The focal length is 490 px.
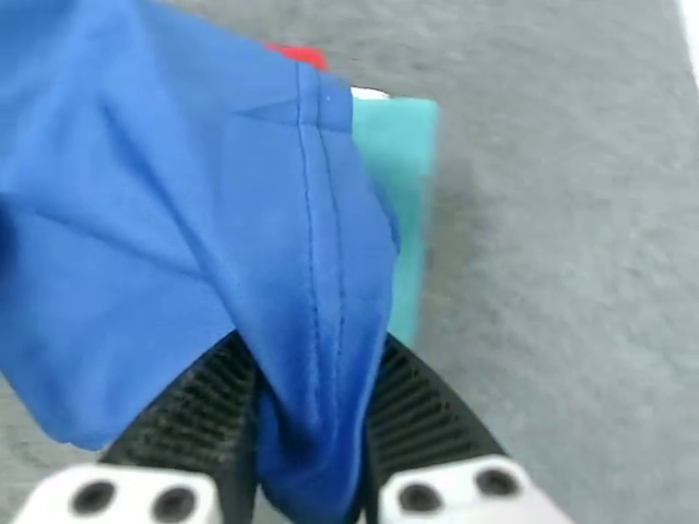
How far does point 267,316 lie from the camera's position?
0.358ft

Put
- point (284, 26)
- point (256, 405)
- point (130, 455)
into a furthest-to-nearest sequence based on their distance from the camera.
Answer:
point (284, 26) → point (256, 405) → point (130, 455)

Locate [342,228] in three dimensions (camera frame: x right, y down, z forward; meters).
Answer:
(0.000, -0.006, 0.113)

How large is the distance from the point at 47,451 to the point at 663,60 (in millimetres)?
473

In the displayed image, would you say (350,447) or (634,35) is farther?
(634,35)

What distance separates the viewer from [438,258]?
322 millimetres

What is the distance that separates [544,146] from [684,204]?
0.366 feet

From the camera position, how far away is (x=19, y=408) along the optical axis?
0.901 feet

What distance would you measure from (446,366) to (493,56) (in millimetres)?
211

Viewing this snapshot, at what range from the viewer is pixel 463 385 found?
1.052 ft

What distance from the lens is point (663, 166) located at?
35.1 centimetres

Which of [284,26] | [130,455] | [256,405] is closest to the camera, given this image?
[130,455]

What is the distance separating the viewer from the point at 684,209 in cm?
35.1

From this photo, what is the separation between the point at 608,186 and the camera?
344mm

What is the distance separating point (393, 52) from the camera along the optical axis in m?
0.327

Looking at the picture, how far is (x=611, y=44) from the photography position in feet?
1.157

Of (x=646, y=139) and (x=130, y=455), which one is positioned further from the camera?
(x=646, y=139)

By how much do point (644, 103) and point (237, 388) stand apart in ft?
1.212

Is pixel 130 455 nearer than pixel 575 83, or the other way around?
pixel 130 455

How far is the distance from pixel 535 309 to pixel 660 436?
0.126 m

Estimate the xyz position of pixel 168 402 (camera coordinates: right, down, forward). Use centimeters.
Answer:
(-3.3, 2.8, 9.4)

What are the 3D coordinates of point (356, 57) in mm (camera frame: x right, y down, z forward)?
(9, -129, 323)

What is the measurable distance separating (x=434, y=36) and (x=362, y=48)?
0.051m
